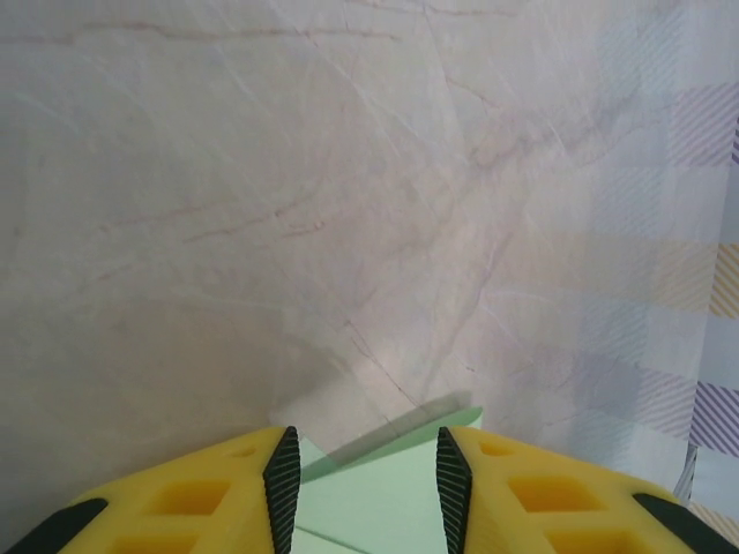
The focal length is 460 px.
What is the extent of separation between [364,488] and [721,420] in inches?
24.83

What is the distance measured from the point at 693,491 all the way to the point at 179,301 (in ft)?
2.460

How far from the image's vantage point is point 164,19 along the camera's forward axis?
0.068 metres

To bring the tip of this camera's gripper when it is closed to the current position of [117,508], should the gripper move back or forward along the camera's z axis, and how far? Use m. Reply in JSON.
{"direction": "back", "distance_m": 0.033}

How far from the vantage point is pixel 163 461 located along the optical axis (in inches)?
3.07

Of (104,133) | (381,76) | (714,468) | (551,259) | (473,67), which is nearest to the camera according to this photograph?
(104,133)

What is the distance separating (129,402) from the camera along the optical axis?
0.237 feet

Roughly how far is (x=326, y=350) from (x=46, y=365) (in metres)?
0.052

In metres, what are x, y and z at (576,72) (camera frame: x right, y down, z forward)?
(0.081, -0.078, 0.170)

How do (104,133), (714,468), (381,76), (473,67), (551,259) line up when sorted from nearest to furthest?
1. (104,133)
2. (381,76)
3. (473,67)
4. (551,259)
5. (714,468)

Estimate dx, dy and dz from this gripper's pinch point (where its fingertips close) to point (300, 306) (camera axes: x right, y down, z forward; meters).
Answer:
(-0.014, -0.029, 0.001)

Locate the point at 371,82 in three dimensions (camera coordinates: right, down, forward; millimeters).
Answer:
(2, -43, 99)

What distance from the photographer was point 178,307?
0.076m

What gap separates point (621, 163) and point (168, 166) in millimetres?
220

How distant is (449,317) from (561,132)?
0.089 m

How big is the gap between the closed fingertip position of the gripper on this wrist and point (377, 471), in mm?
32

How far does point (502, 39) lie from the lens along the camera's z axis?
5.20 inches

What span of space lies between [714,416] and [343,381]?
25.47 inches

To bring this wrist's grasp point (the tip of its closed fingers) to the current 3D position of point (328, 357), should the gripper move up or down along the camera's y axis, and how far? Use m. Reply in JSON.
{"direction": "up", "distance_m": 0.018}

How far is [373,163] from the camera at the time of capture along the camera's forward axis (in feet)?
0.336

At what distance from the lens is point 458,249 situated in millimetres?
132

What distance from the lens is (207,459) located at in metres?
0.074

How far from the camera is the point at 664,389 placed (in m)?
0.374

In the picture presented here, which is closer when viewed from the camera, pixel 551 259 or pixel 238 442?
pixel 238 442

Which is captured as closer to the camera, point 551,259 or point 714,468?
point 551,259

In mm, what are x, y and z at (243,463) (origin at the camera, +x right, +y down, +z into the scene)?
(-19, 30, 72)
